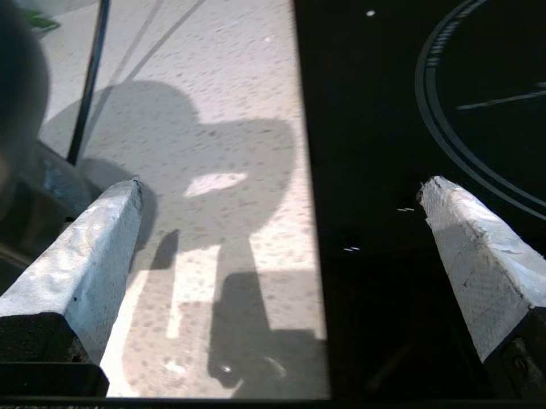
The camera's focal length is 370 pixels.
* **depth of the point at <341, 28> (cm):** 24.0
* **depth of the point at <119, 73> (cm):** 27.3
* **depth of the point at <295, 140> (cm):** 20.1
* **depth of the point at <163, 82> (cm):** 25.6
